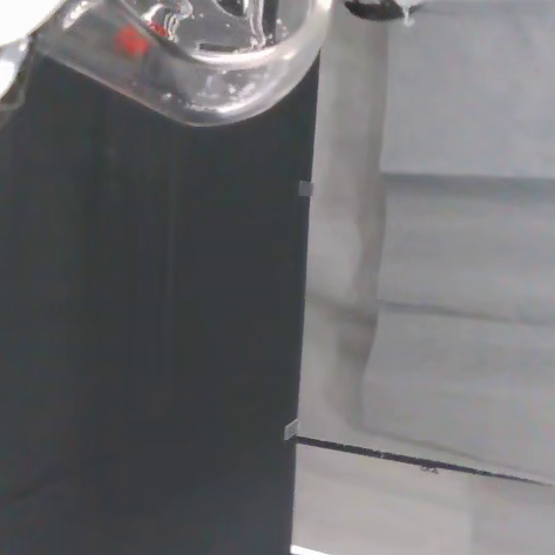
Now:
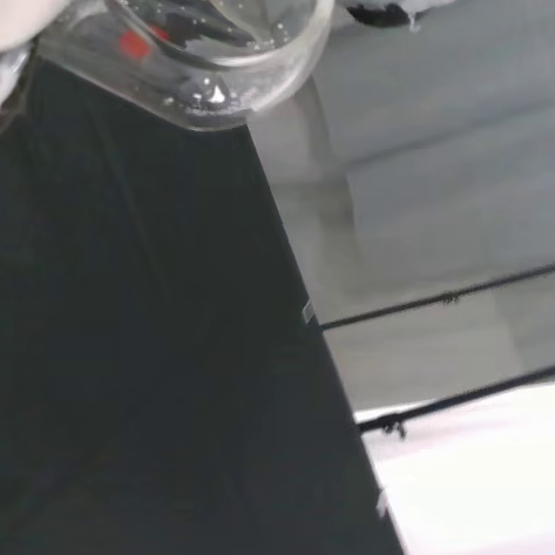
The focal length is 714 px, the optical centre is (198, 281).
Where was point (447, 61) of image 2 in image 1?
[515, 251]
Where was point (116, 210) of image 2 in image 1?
[155, 271]
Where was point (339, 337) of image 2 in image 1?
[310, 455]
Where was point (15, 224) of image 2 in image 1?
[58, 252]
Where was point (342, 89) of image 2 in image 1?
[407, 234]
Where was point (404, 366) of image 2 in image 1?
[359, 511]
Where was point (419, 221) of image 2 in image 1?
[429, 385]
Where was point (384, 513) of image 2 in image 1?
out of view
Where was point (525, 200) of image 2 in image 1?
[536, 409]
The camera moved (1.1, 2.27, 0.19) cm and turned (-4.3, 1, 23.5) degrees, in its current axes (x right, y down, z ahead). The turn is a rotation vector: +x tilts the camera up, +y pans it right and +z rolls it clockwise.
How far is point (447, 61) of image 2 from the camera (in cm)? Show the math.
Same point in image 1: (515, 251)
Lens distortion: small
With the camera's turn undone = (515, 251) rotated by (4.3, -1, -23.5) degrees = (455, 76)
Parallax in y = 76 - 61 = 15 px
Pixels from centre = 76 - 281 = -205 px
Depth = (focal length * move down - pixels from centre * move ahead) / parallax = (714 * 2.27 - (-205) * 0.19) / 15 = (1620.78 - (-38.95)) / 15 = 1659.73 / 15 = 110.6 cm
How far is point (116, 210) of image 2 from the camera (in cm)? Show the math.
Same point in image 1: (155, 271)
Lens distortion: small
With the camera's turn undone = (155, 271) rotated by (4.3, -1, -23.5) degrees = (131, 239)
Parallax in y = 239 - 210 = 29 px
Pixels from centre = 239 - 281 = -42 px
Depth = (focal length * move down - pixels from centre * move ahead) / parallax = (714 * 2.27 - (-42) * 0.19) / 29 = (1620.78 - (-7.98)) / 29 = 1628.76 / 29 = 56.2 cm
